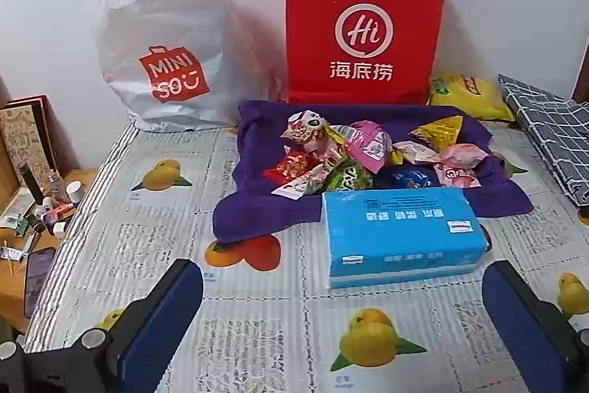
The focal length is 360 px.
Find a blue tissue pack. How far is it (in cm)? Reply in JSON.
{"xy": [411, 233], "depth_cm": 32.4}
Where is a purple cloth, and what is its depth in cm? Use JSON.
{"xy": [250, 212], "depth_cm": 37.0}
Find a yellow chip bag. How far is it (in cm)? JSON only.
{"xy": [475, 98], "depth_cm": 61.0}
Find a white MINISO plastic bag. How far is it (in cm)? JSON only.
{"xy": [176, 55], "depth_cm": 44.2}
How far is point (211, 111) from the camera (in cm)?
51.4
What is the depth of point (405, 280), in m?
0.34
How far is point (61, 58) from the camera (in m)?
0.55
